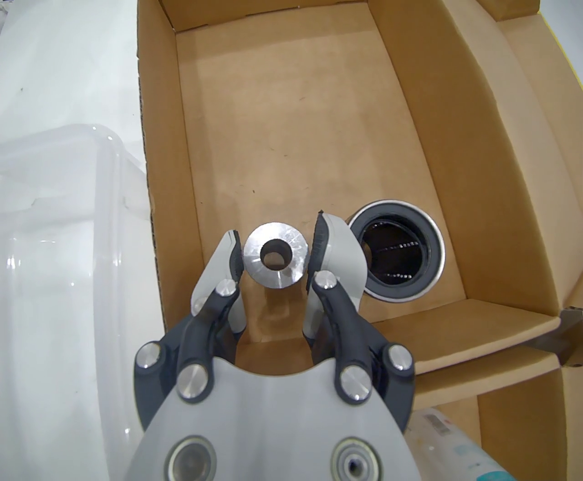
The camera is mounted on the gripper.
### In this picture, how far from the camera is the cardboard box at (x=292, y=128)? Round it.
I'd estimate 0.19 meters.

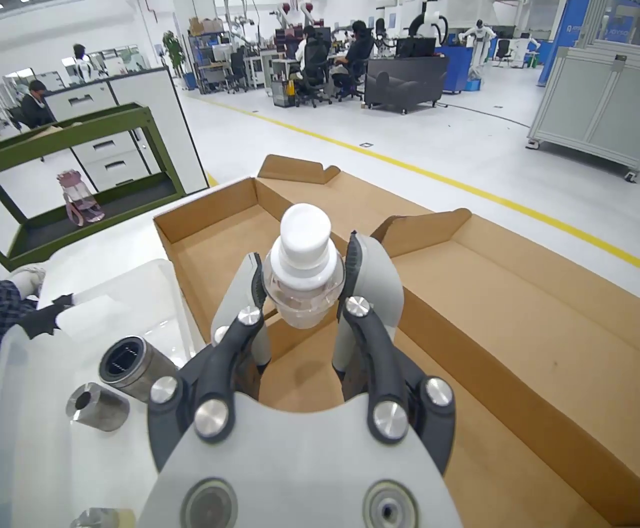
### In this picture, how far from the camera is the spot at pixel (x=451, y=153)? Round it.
I'd estimate 2.11 meters.

